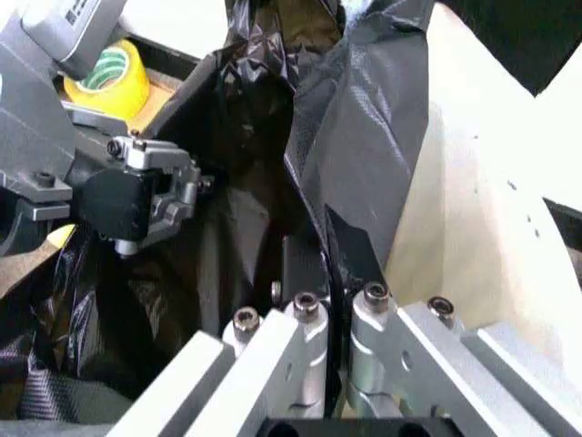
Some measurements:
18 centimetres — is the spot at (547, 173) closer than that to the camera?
no
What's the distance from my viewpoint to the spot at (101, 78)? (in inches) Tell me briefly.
The estimated depth of the spot at (101, 78) from the camera is 20.8 inches.
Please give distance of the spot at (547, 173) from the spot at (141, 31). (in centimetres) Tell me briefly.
From the spot at (547, 173) to the spot at (141, 31) it is 72.5 centimetres.
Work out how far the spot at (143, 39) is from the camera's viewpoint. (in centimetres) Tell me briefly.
The z-distance from the camera to the spot at (143, 39) is 61.4 centimetres.
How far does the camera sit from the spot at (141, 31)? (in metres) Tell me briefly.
The spot at (141, 31) is at a depth of 0.601 metres.
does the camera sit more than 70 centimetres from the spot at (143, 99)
no
